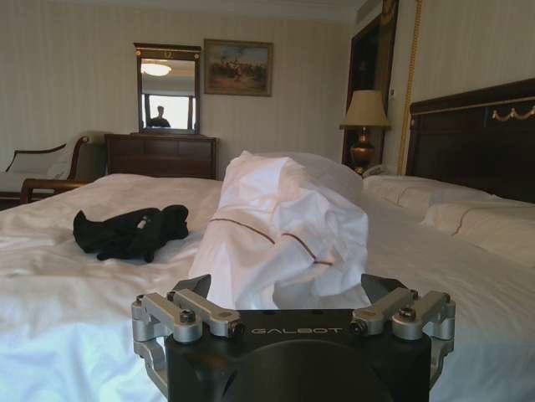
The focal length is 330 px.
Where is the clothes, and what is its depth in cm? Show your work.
Location: (129, 233)
Opposite edges: (75, 239), (188, 231)
Size in pixels = √((188 - 75)² + (239 - 231)²) = 113 px
Physical size ≈ 27.9 cm
Depth = focal length · physical size / size in pixels = 330 · 27.9 / 113 = 81.5 cm
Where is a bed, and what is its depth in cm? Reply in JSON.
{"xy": [50, 293], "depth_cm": 56.9}
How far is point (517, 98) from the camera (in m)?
1.497
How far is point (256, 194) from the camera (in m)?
0.703
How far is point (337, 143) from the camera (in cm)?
418.1
